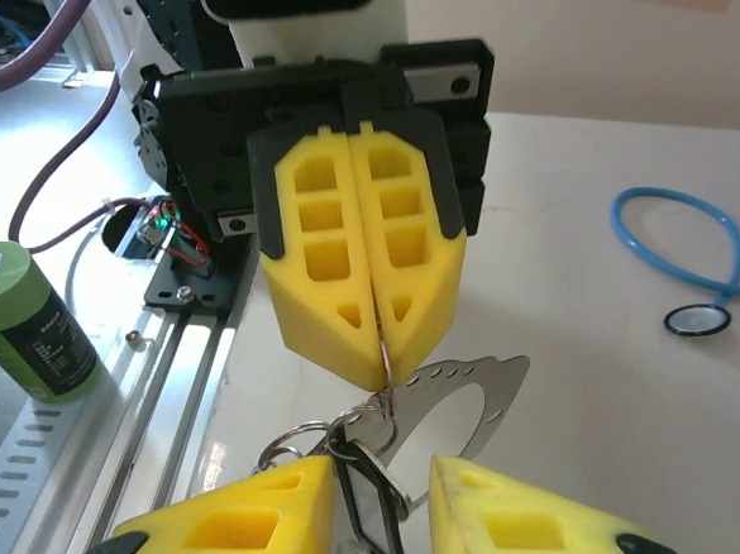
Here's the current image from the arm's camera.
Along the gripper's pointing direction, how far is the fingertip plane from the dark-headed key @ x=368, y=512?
~0.8 in
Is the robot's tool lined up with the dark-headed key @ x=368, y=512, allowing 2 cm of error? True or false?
false
